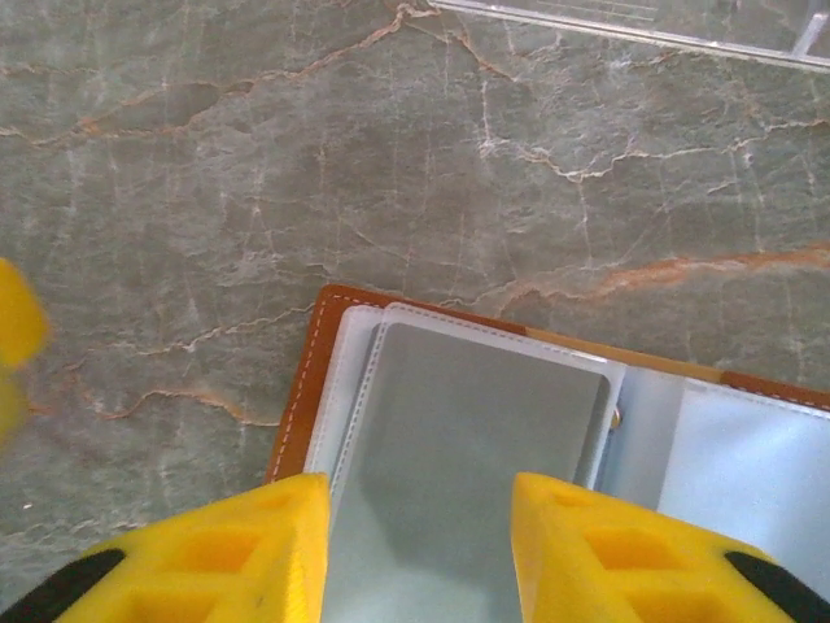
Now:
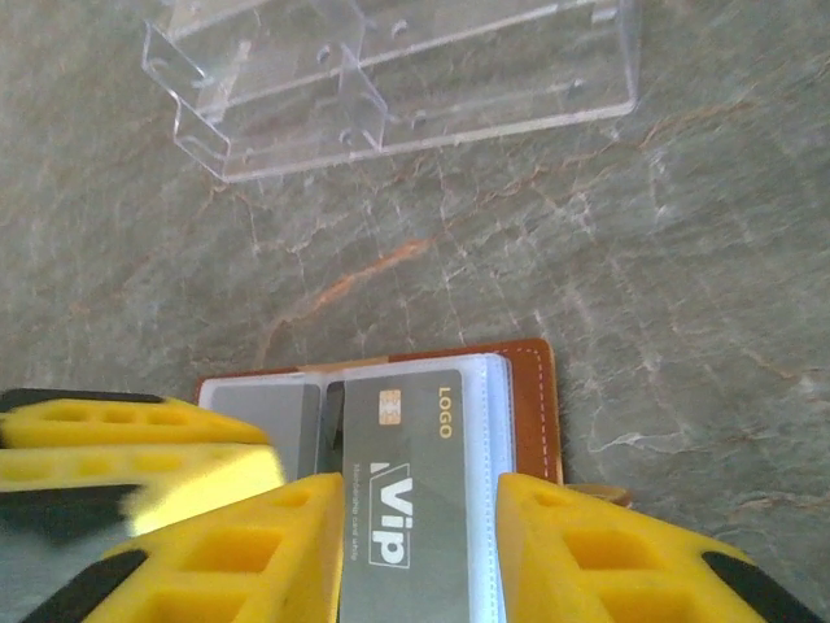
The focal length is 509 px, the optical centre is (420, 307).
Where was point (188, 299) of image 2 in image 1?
[331, 186]
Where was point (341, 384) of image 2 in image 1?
moved
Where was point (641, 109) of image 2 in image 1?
out of view
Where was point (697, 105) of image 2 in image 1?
out of view
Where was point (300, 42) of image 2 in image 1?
out of view
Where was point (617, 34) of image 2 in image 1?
out of view
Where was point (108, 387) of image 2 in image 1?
[150, 280]
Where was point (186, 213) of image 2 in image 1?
[338, 34]
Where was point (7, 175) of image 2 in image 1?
out of view
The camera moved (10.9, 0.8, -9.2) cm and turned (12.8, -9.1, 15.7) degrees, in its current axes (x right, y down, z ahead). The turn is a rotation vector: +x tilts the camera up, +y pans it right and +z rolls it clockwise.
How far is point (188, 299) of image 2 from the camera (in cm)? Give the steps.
In image 1: (331, 186)
Lens distortion: small
With the camera's turn undone = (331, 186) rotated by (-12.8, 9.1, -15.7) degrees = (400, 318)
Shift in x = 400 - 188 = 212 px
Pixels from centre = 400 - 420 = -20 px
Depth = (focal length × move right - pixels from centre × move ahead) / shift = (509 × 10.9 - (-20) × (-9.2)) / 212 = (5548.1 - 184) / 212 = 5364.1 / 212 = 25.3 cm
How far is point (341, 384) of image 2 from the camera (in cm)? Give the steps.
In image 1: it moved, so can't triangulate
Depth by eye ≈ 17.3 cm
